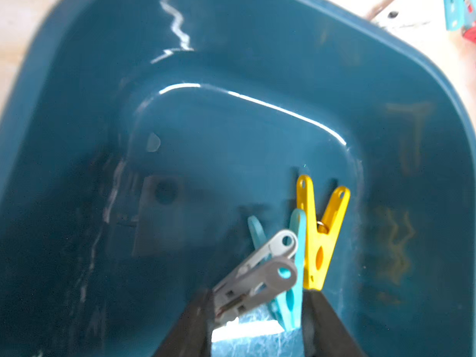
Query: how far to the light blue clothespin near (461, 17) from the fingertips
Result: 25.6 cm.
